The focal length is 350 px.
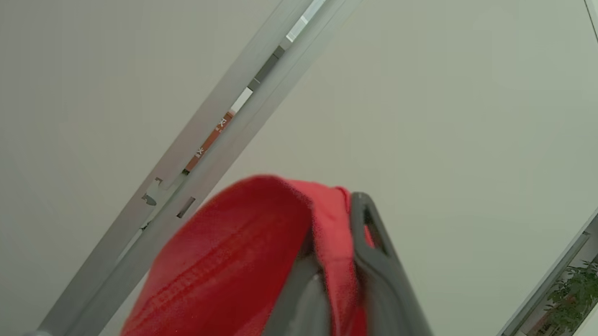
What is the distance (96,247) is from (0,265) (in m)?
0.103

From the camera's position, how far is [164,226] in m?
0.501

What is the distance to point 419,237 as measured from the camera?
686 millimetres

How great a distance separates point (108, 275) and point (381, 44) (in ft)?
1.665

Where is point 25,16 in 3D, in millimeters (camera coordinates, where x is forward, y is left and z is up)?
(375, 272, 151)

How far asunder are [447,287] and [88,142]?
2.451 ft

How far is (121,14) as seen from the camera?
404 millimetres

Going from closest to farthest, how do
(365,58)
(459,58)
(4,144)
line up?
1. (4,144)
2. (365,58)
3. (459,58)

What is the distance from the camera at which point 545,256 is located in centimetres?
87.3

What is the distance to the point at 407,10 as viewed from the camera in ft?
1.710

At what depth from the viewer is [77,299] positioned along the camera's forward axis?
0.491m

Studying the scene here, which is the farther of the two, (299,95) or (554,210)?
(554,210)

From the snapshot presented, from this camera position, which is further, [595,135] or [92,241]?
[595,135]

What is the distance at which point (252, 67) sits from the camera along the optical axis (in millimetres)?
473

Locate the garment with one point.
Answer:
(212, 313)

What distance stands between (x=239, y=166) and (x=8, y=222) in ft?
0.904

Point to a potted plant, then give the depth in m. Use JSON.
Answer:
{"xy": [575, 291], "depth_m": 3.811}

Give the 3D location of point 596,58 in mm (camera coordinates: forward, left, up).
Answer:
(691, -635, 237)

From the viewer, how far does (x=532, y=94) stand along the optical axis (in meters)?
0.660
